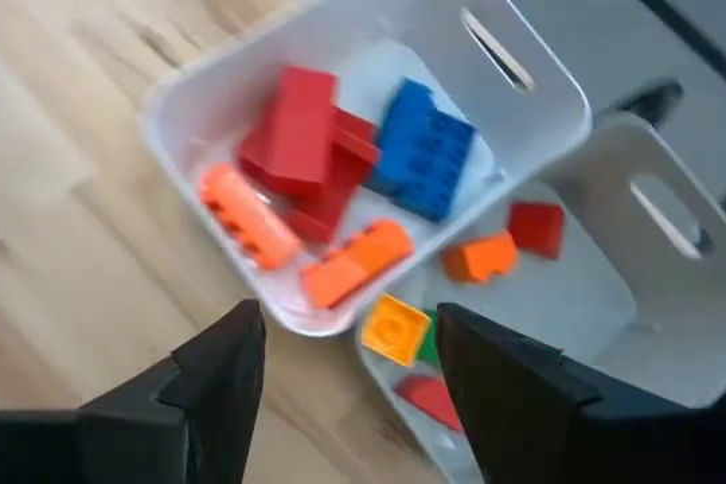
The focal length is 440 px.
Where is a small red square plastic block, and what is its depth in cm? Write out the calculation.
Pixel: (537, 226)
Opposite edges: (533, 251), (538, 203)
Size in the image = sqrt((538 - 533)^2 + (251 - 203)^2) = 48 px
Real size ≈ 3.2 cm
Depth = focal length * real size / size in the image = 440 * 3.2 / 48 = 29.3 cm
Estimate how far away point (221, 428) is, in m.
0.07
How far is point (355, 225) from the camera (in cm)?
27.6
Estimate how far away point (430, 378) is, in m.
0.26
